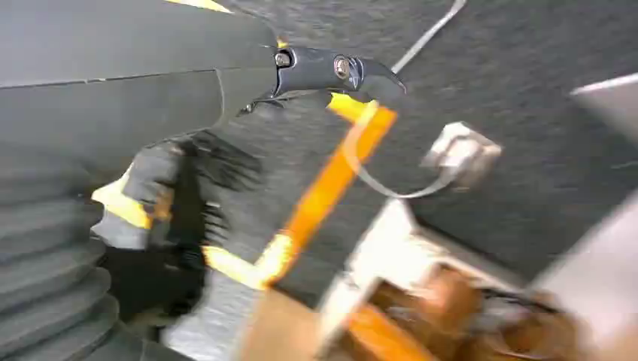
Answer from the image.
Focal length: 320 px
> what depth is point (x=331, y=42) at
77.1 cm
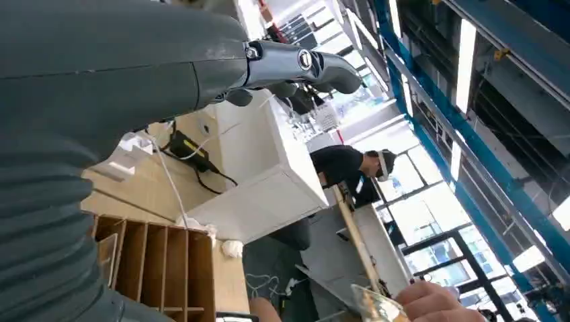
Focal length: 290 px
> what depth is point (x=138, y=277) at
31.1 cm
